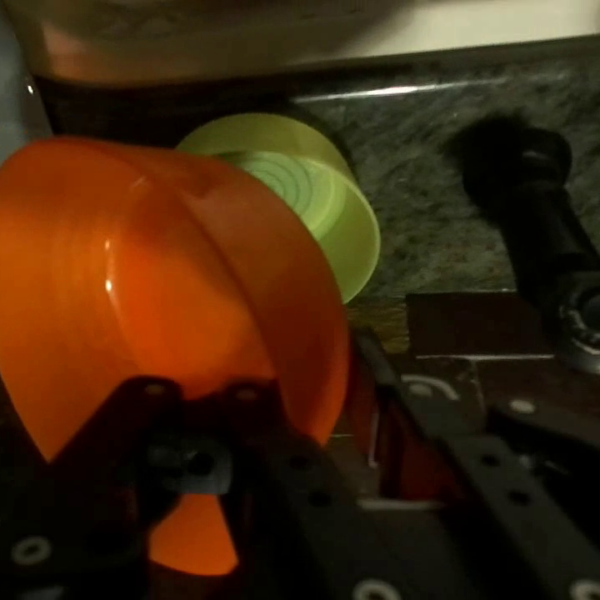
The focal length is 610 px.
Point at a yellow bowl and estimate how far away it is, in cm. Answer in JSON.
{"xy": [275, 147], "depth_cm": 26.2}
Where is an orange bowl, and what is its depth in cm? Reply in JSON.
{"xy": [97, 284], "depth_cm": 22.9}
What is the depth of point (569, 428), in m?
0.112
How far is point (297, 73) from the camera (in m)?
0.290
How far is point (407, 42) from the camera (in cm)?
28.6
